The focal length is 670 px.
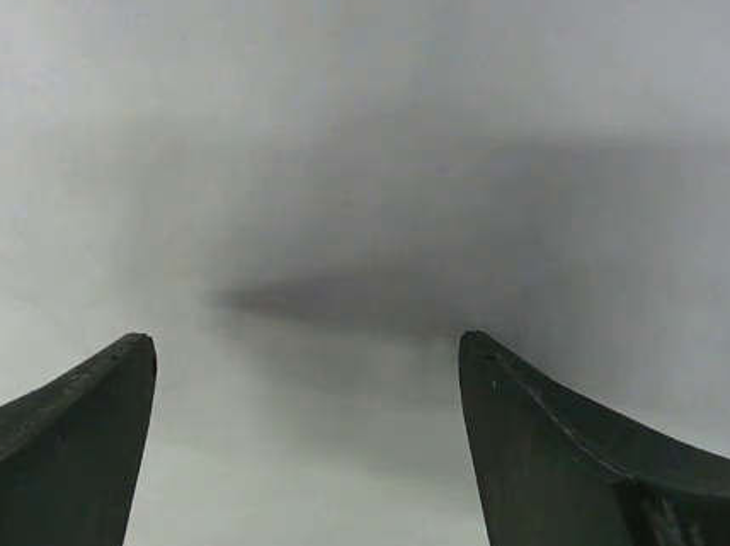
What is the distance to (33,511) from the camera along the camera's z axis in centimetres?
8.7

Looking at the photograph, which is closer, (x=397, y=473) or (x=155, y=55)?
(x=155, y=55)

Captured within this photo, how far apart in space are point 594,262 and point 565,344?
20mm

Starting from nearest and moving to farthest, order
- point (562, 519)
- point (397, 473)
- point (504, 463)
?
point (562, 519), point (504, 463), point (397, 473)

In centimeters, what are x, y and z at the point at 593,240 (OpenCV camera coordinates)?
(4.5, -0.6, 13.5)

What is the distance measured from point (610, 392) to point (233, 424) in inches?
3.81

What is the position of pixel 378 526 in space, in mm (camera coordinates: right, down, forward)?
(4, 70, 185)

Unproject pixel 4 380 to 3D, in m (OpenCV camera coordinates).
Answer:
(-0.111, 0.033, 0.200)

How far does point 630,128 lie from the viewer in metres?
0.124

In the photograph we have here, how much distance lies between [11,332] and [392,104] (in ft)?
0.438

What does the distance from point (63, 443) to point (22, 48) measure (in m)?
0.098

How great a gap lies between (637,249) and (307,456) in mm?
100

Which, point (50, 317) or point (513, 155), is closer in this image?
point (513, 155)

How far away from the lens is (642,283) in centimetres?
13.6

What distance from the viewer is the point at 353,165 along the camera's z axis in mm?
141

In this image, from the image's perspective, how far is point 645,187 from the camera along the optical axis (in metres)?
0.128

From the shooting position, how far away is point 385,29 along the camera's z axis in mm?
127

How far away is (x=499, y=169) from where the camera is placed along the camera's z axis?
0.133 m

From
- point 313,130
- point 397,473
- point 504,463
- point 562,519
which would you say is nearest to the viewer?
point 562,519

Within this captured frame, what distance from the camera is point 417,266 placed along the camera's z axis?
0.147 metres

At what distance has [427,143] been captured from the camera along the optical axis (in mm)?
135

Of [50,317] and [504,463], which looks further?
[50,317]

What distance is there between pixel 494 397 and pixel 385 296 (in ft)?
0.137
